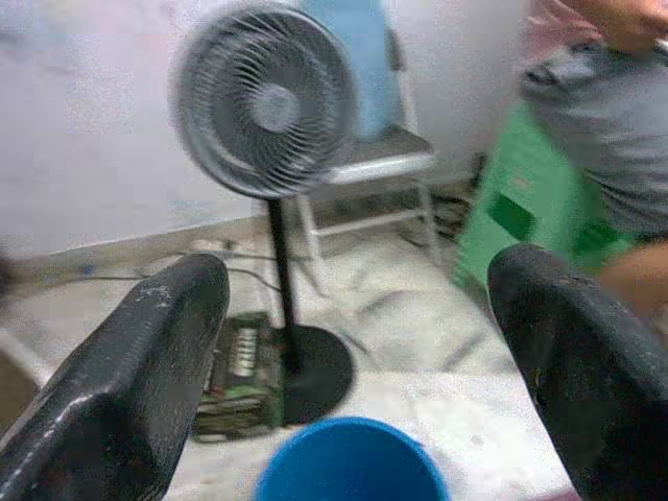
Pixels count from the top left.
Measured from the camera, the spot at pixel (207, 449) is 90.5 centimetres away.
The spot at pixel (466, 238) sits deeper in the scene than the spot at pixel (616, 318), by 113.7 centimetres.
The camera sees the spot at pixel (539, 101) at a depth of 83.5 centimetres.
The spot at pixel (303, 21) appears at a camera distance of 56.5 centimetres.
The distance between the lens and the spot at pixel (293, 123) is 60.7 centimetres.
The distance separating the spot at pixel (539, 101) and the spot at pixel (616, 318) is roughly 90.3 centimetres.
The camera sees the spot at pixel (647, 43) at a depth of 65.6 centimetres.
